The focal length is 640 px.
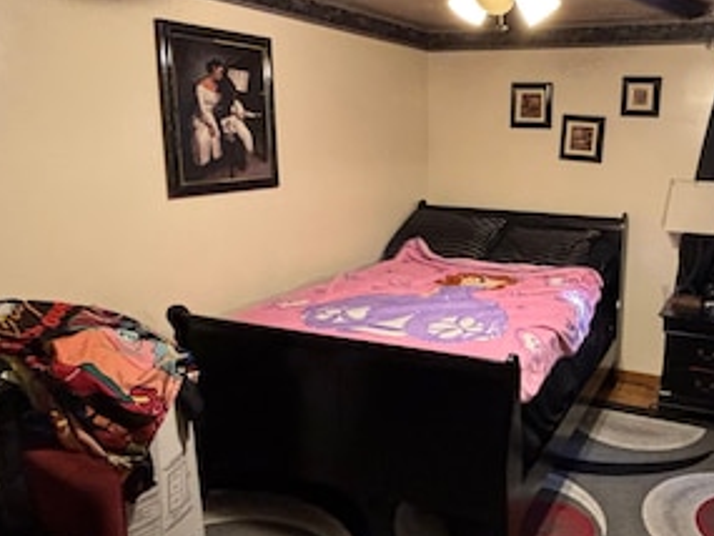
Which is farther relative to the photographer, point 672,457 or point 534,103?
point 534,103

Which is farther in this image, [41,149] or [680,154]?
[680,154]

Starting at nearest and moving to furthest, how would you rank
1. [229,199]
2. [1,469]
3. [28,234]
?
[1,469]
[28,234]
[229,199]

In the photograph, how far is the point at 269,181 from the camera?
11.1 ft

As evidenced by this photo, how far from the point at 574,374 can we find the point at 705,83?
6.11ft

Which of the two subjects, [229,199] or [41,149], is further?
[229,199]

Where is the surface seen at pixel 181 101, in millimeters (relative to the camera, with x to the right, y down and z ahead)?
(-678, -704, 2971)

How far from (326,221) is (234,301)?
735 millimetres

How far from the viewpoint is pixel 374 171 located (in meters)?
4.04

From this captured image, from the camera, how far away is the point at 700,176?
3350mm

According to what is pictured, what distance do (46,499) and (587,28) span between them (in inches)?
132

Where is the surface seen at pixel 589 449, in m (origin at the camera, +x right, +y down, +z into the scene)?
(1.18, 0.92, 3.09)

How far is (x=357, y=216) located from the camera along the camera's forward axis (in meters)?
3.99

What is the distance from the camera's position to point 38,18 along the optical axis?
8.30 ft

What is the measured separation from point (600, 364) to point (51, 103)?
2840 mm

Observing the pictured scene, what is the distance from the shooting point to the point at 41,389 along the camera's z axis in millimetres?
2250

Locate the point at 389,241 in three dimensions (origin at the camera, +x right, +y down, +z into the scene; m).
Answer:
(0.26, -0.18, 4.31)

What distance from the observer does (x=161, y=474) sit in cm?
236

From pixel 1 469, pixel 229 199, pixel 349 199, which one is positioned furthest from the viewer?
pixel 349 199

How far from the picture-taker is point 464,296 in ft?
10.5

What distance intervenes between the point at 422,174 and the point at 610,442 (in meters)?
2.21

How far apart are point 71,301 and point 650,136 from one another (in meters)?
2.98

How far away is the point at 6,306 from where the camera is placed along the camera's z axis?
2.43 m
